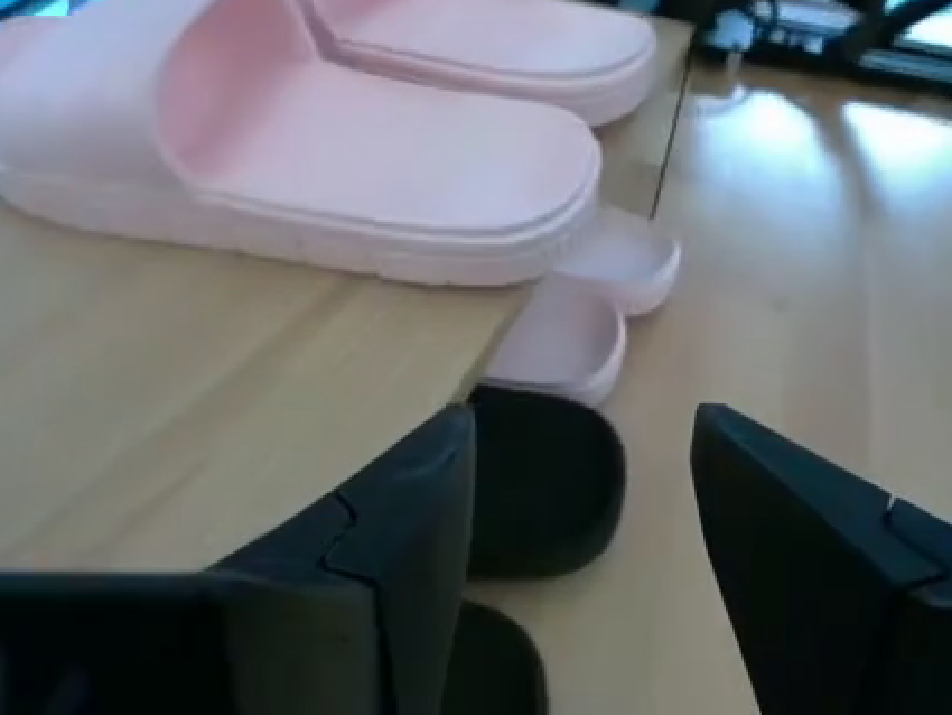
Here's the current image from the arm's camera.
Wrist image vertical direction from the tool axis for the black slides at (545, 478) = Down.
